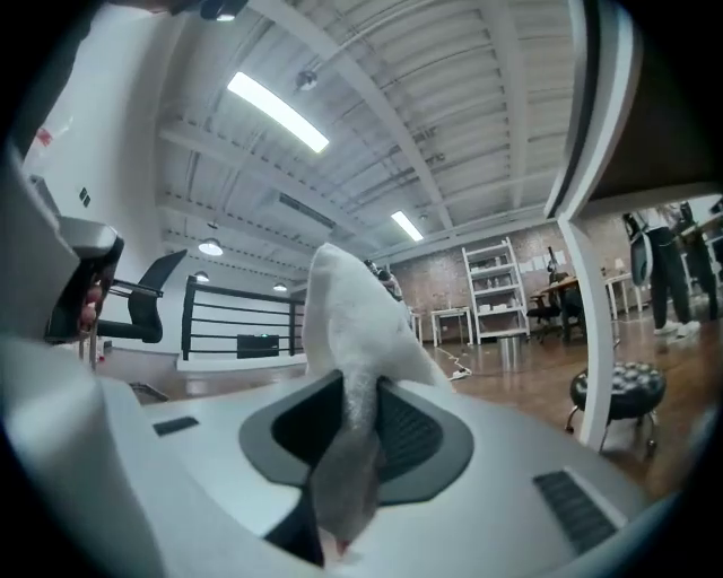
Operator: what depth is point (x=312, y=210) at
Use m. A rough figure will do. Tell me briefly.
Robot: I'd estimate 3.3 m.
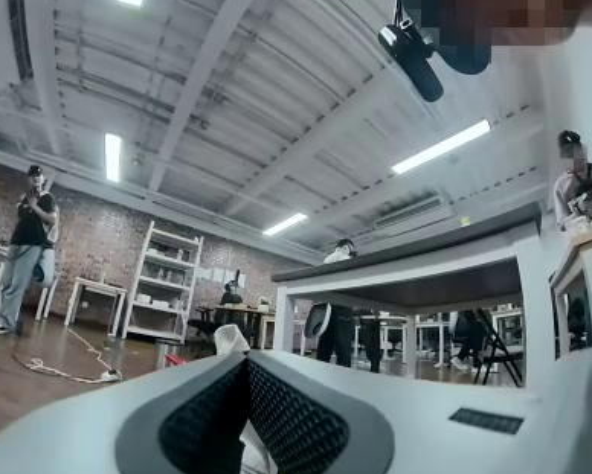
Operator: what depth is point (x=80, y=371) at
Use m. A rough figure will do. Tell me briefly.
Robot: I'd estimate 1.0 m.
